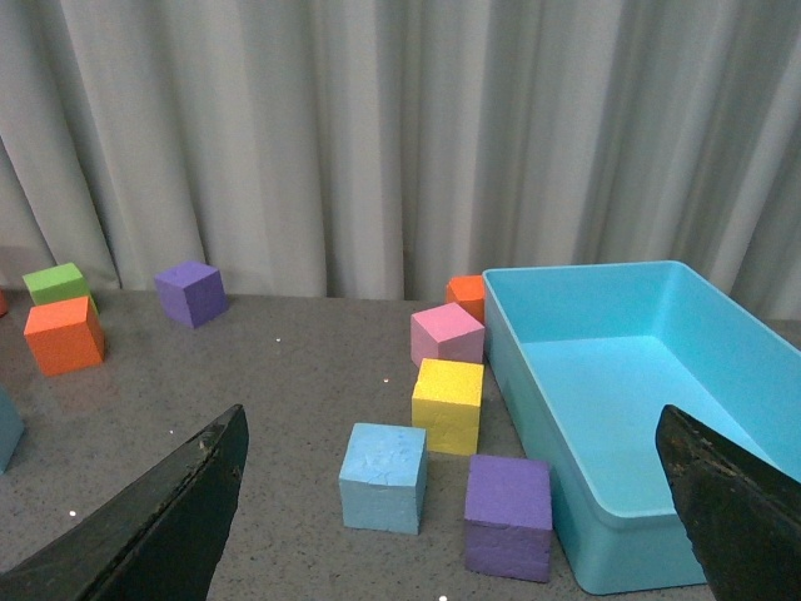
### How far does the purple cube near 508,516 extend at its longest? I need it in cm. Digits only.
8.1

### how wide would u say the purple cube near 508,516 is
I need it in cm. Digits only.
5.7

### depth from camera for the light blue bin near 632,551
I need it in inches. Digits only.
12.2

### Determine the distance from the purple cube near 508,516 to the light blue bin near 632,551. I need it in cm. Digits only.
7.8

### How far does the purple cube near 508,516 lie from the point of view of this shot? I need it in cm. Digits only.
33.1

